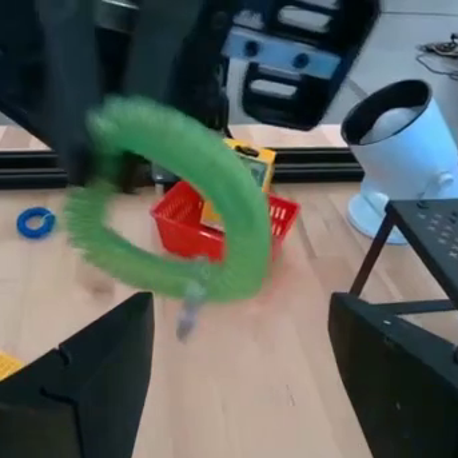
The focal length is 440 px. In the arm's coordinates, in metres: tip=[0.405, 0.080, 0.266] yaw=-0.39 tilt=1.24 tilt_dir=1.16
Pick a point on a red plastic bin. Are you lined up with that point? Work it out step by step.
Red plastic bin: pixel (191, 239)
Where the gripper would land, going straight down: (248, 312)
Error right in the image ≈ -0.016 m
Error up in the image ≈ 0.311 m
Image right, in the arm's axes = (cos(yaw), sin(yaw)) = (cos(-0.39), sin(-0.39)) = (0.925, -0.380)
Image up, in the arm's axes = (-sin(yaw), cos(yaw)) = (0.380, 0.925)
Move = error right * image right + error up * image up = -0.016 * (0.925, -0.380) + 0.311 * (0.380, 0.925) = (0.103, 0.294) m
Target = tip + move = (0.405, 0.080) + (0.103, 0.294) = (0.508, 0.374) m
Length of the move = sqrt(0.103^2 + 0.294^2) = 0.312 m
Lined up (within 0.02 m)? 0.312 >= 0.02, so no
